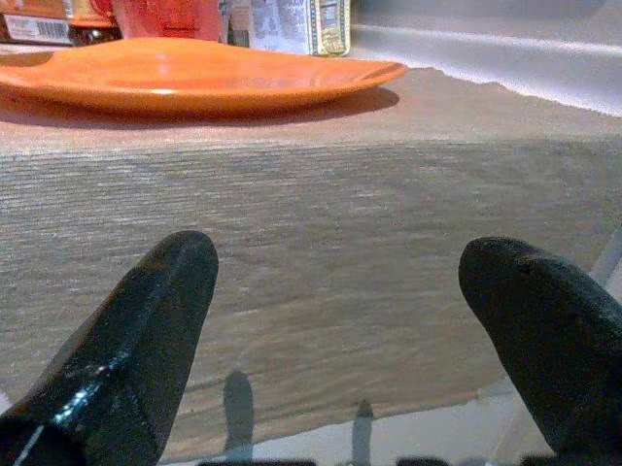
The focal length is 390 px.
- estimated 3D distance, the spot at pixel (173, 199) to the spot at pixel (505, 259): 11 centimeters
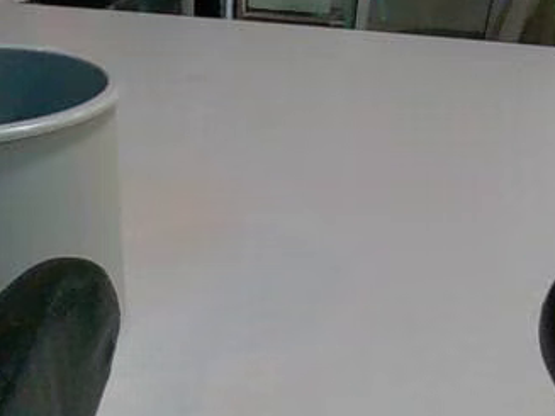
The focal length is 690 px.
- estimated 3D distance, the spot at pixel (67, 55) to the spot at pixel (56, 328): 15 centimeters
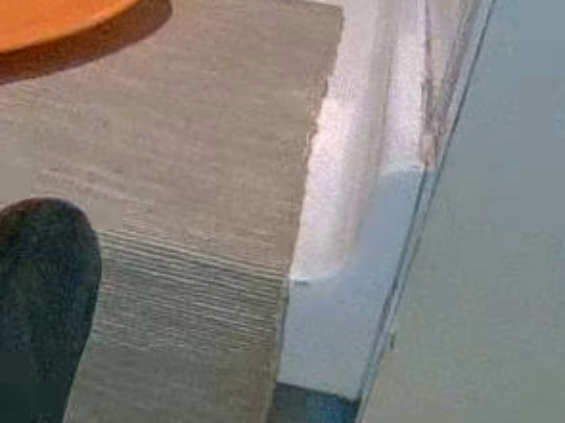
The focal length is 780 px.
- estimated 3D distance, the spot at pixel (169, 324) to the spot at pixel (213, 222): 3 centimeters
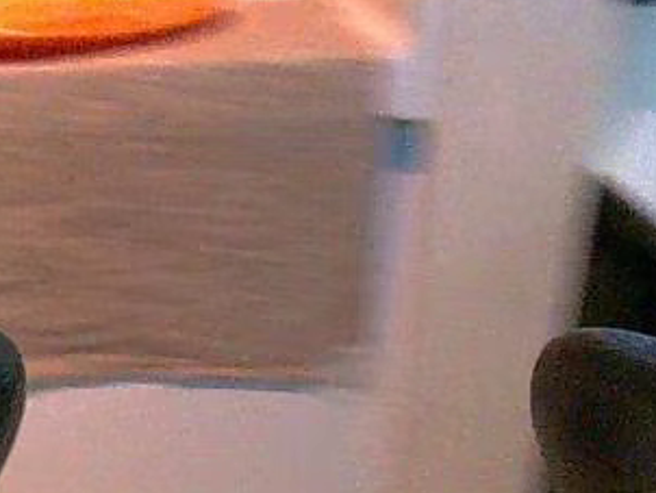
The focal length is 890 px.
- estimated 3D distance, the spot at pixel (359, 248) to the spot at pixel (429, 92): 10 centimeters
